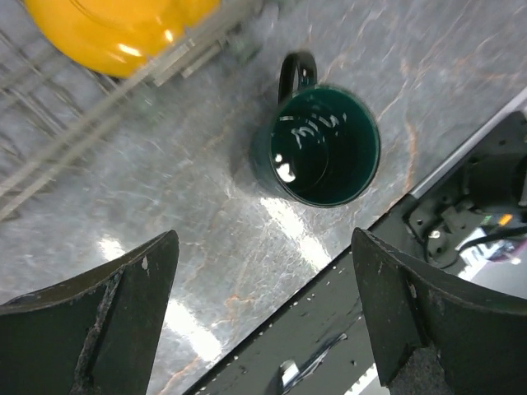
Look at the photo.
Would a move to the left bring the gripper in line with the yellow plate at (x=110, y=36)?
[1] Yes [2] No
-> 1
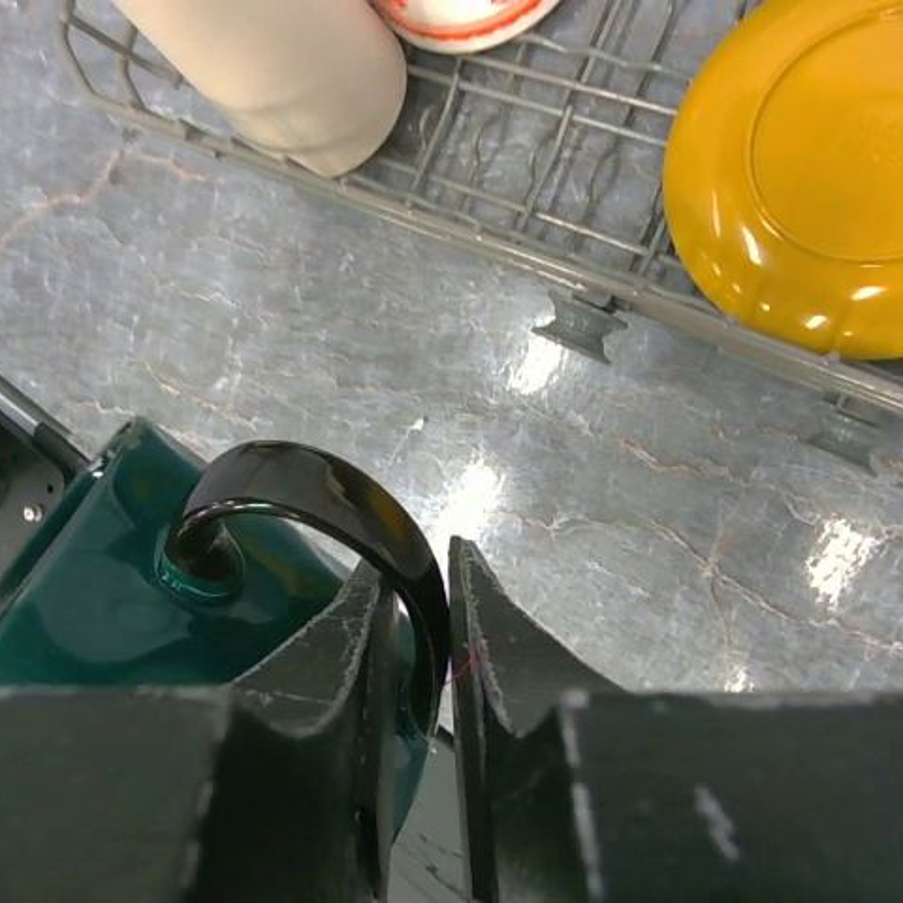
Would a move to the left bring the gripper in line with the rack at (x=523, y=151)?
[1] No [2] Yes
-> 1
